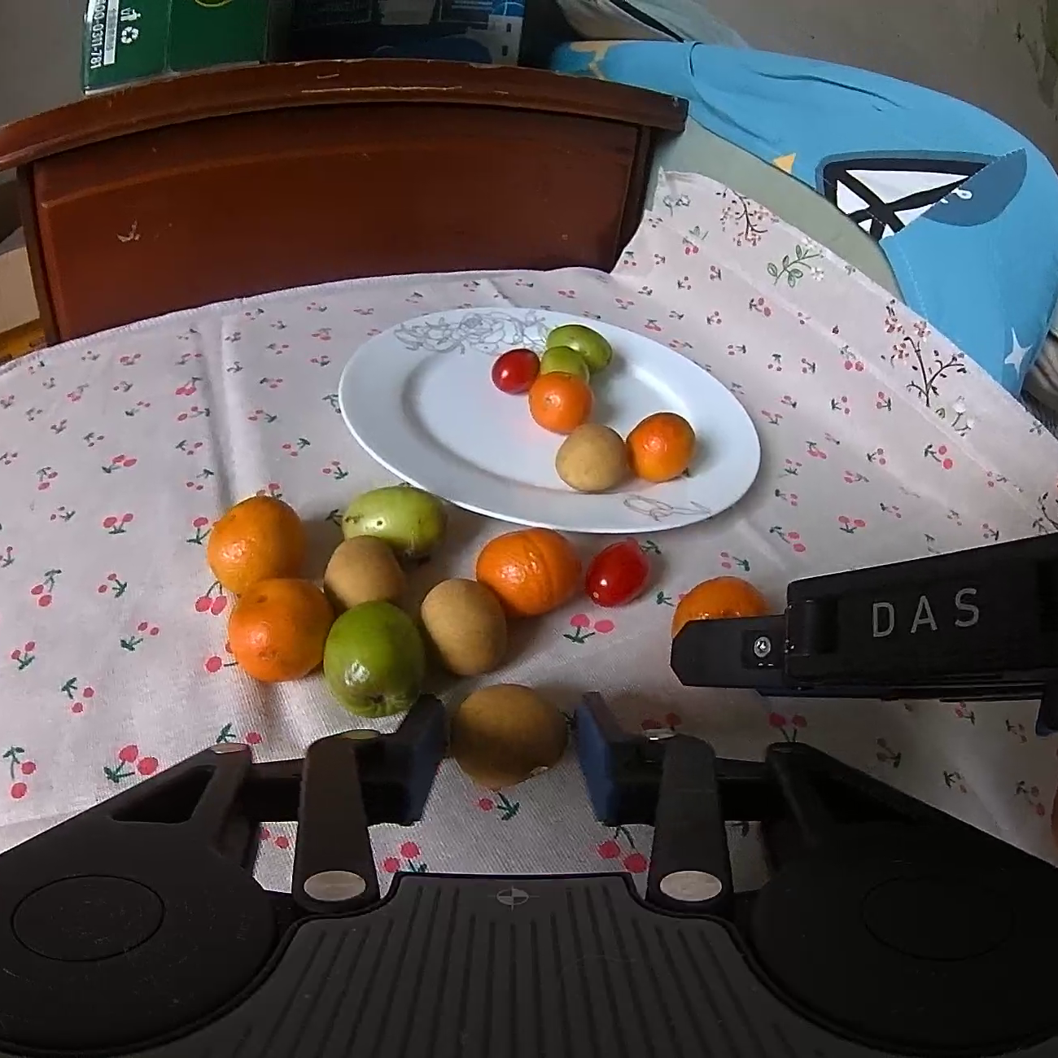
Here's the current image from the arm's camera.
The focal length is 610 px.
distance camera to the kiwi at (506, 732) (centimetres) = 14
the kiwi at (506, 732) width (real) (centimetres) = 3
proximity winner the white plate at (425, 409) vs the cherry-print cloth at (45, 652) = cherry-print cloth
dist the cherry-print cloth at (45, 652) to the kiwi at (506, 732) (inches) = 6
